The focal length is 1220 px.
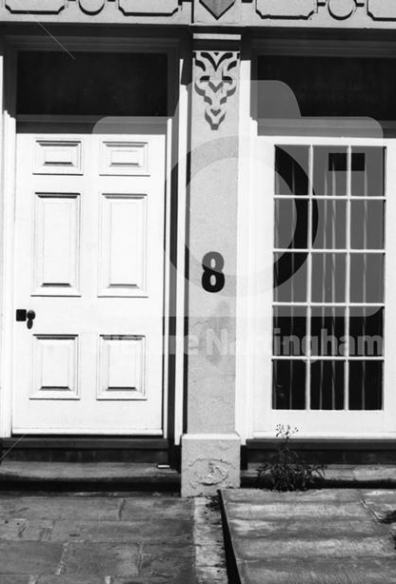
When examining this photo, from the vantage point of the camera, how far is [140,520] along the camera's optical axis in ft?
26.1

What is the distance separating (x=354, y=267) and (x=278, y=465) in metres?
1.54

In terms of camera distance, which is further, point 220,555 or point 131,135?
point 131,135

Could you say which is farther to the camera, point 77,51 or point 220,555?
point 77,51

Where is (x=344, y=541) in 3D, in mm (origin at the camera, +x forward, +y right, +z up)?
(7044, 838, -1430)

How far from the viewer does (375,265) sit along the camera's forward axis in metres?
8.84

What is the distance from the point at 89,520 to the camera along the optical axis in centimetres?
795

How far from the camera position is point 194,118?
8.39 m

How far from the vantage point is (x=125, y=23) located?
27.5 feet

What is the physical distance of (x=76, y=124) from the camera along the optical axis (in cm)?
875

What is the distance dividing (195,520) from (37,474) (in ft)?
4.07

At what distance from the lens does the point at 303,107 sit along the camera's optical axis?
875cm

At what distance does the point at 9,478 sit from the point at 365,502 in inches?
95.8

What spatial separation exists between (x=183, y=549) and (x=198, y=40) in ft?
11.2

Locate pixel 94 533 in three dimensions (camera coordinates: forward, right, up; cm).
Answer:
(767, -64, -149)

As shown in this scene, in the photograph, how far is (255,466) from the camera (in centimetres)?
869

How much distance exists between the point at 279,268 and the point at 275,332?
461 millimetres

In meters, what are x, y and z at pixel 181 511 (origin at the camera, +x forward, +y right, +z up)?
(8.20, -0.11, -1.46)

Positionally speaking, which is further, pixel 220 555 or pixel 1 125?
pixel 1 125

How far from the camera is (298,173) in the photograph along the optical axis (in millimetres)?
8782

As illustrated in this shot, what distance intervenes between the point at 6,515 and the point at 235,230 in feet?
8.02
